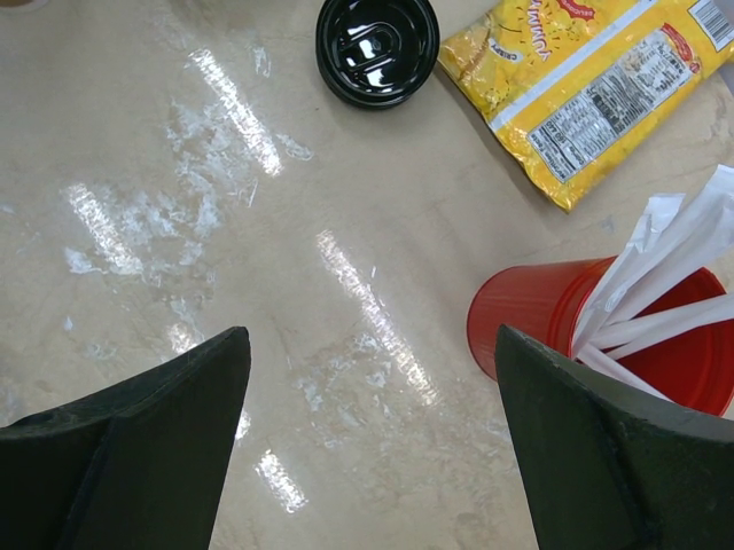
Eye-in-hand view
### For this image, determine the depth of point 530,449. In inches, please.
4.6

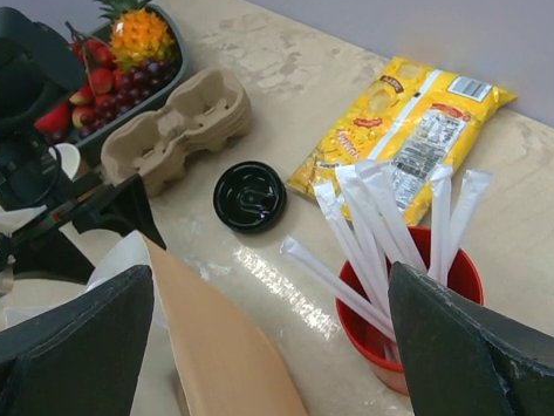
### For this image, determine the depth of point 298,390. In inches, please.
18.4

